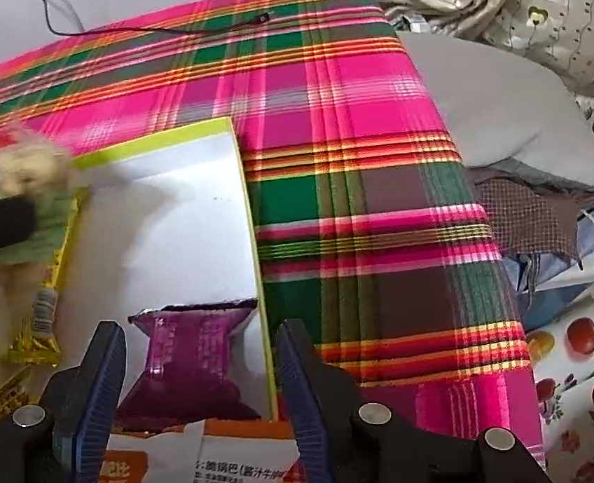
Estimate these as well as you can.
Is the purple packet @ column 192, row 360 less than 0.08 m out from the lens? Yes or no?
No
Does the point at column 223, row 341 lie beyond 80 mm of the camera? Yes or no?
Yes
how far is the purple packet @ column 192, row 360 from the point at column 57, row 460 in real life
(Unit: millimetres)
Close to 106 mm.
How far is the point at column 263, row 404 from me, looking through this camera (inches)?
Its depth is about 6.6 in.
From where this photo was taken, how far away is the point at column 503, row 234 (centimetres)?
It's 51.1 cm away.
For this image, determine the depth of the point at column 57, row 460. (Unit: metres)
I'd say 0.063 m.
